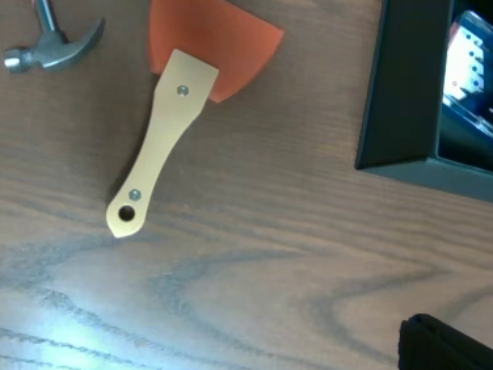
[request] How far is the orange scraper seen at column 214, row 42 from my fingertips?
[reply] 23.9 cm from the fingertips.
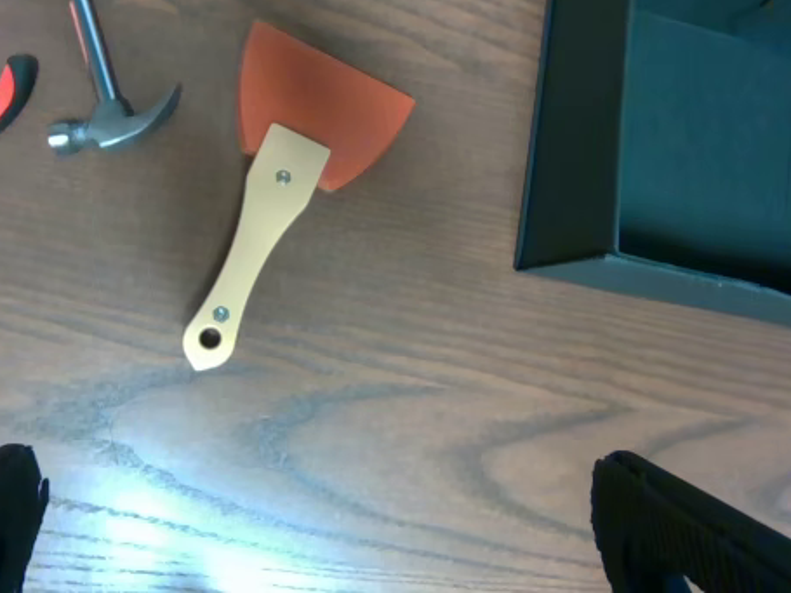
[request] How far is the scraper handle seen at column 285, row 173 from my fingertips?
[reply] 21.0 cm from the fingertips.
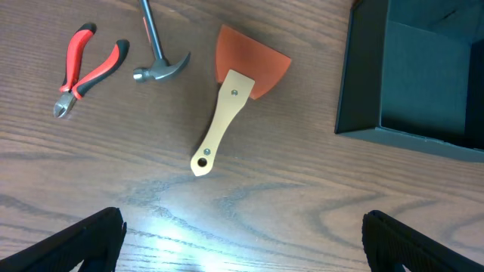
[request] How far is the hammer from my fingertips?
[reply] 23.2 cm from the fingertips.
